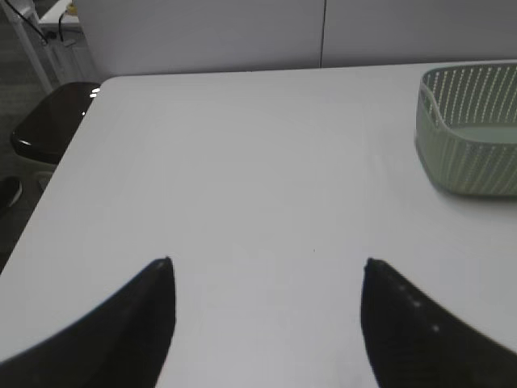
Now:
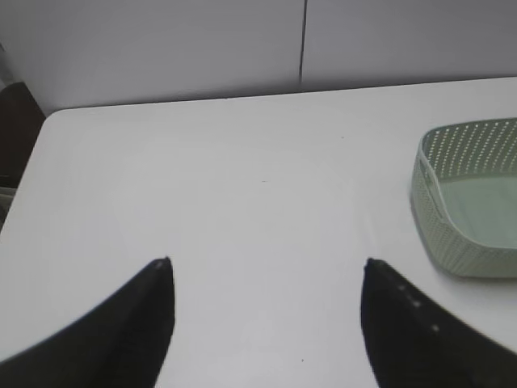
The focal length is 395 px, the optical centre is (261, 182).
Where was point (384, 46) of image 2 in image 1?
[394, 28]
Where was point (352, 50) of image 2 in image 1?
[367, 30]
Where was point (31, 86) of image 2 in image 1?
[94, 51]
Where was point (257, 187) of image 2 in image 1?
[281, 129]
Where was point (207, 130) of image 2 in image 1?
[239, 90]
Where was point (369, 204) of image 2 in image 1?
[380, 144]
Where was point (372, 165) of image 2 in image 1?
[383, 117]
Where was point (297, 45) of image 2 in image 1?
[319, 24]
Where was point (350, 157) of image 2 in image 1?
[364, 111]
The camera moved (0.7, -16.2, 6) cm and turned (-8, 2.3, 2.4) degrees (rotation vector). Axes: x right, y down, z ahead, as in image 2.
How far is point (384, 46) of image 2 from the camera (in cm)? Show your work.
Same point in image 1: (394, 28)
Lens distortion: small
Without the rotation = (394, 28) rotated by (8, -2.3, -2.4) degrees = (377, -43)
Disparity in y = -43 − 46 = -89 px
Pixels from centre = -43 − 182 = -225 px
Depth = (focal length × move down − pixels from centre × move ahead) / disparity = (395 × (-16.2) − (-225) × 6) / (-89) = (-6399 − (-1350)) / (-89) = -5049 / (-89) = 56.7 cm
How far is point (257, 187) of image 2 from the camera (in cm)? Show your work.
Same point in image 1: (281, 129)
Lens distortion: small
Without the rotation = (281, 129) rotated by (8, -2.3, -2.4) degrees = (262, 71)
Disparity in y = 71 − 187 = -116 px
Pixels from centre = 71 − 182 = -111 px
Depth = (focal length × move down − pixels from centre × move ahead) / disparity = (395 × (-16.2) − (-111) × 6) / (-116) = (-6399 − (-666)) / (-116) = -5733 / (-116) = 49.4 cm
